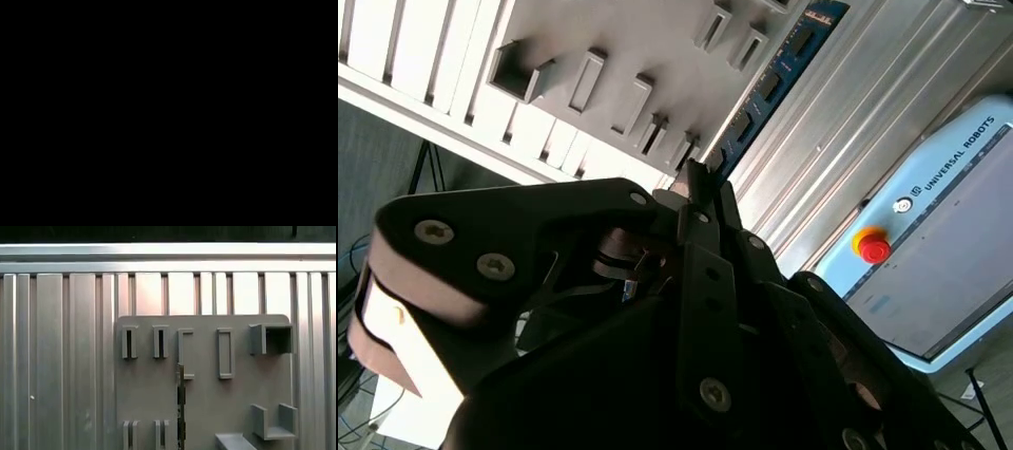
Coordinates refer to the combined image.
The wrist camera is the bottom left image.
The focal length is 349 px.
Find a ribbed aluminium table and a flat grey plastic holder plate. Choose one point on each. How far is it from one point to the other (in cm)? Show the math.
Ribbed aluminium table: pixel (54, 391), depth ≈ 41.3 cm
Flat grey plastic holder plate: pixel (211, 407), depth ≈ 41.1 cm
Offset across the image ≈ 18.8 cm
Depth offset = 41.3 - 41.1 = 0.2 cm
Distance = sqrt(offset across the image^2 + depth offset^2) = sqrt(18.8^2 + 0.2^2) = 18.8 cm
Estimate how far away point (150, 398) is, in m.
0.410
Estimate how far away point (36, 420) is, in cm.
41.2
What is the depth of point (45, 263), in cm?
42.0
